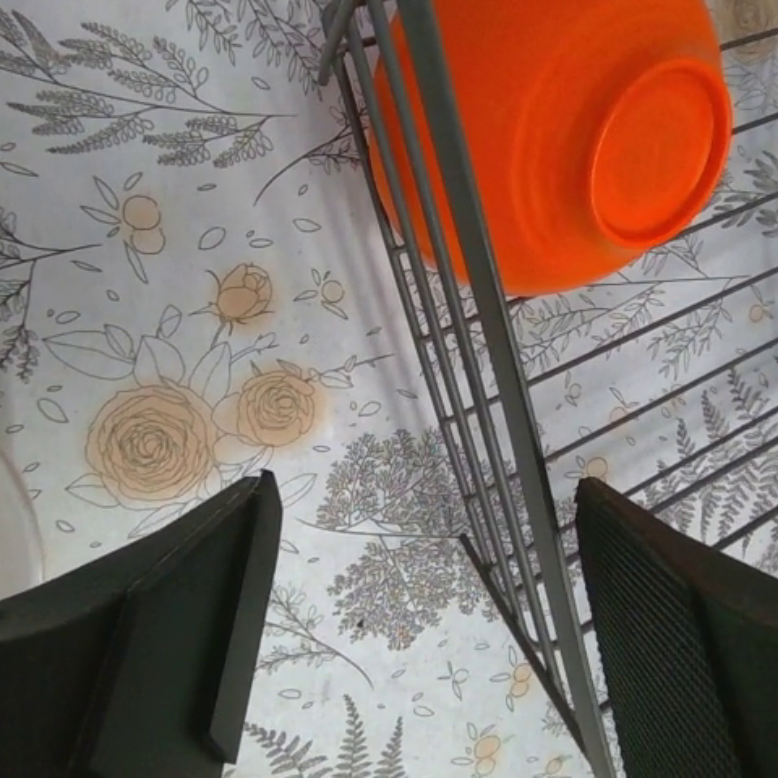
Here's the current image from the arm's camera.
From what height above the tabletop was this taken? 0.232 m
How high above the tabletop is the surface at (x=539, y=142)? 0.082 m
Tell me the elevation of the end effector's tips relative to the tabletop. 0.102 m
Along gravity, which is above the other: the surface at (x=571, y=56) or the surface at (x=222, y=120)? The surface at (x=571, y=56)
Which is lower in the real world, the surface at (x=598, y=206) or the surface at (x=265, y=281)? The surface at (x=265, y=281)
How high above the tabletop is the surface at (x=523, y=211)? 0.075 m
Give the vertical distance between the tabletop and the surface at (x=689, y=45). 0.091 m
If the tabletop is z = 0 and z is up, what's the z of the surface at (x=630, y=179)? 0.084 m
